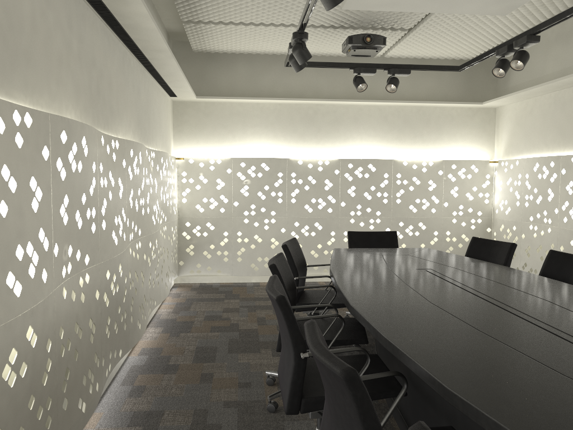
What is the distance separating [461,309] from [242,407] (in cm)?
125

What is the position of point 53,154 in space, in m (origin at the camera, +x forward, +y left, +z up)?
(1.84, 0.86, 0.22)

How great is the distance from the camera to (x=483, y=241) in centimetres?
365

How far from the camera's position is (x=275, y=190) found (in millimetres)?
5472

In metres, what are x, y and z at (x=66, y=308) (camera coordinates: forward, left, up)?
(2.01, 0.89, -0.38)

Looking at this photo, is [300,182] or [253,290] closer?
[253,290]

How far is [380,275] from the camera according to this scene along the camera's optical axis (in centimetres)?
272

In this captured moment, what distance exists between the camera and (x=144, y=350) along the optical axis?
3394 millimetres

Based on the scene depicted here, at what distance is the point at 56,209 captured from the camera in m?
1.87

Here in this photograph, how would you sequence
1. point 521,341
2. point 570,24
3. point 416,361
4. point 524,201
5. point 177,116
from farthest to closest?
1. point 177,116
2. point 524,201
3. point 570,24
4. point 521,341
5. point 416,361

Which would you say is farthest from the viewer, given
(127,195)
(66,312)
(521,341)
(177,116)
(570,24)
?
(177,116)

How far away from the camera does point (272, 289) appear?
193cm

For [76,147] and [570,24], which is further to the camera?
[570,24]

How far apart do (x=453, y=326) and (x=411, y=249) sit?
197cm

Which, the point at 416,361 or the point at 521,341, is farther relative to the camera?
the point at 521,341

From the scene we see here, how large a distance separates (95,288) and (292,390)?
1.14 meters

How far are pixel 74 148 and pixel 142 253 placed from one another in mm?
1420

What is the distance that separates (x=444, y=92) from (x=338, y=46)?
1.55 metres

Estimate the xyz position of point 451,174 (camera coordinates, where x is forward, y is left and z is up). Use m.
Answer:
(5.63, -1.87, 0.46)

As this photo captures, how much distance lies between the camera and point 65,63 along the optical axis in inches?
84.1

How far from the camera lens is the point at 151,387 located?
110 inches

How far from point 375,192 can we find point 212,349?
2874mm

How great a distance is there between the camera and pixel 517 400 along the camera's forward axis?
1179 millimetres
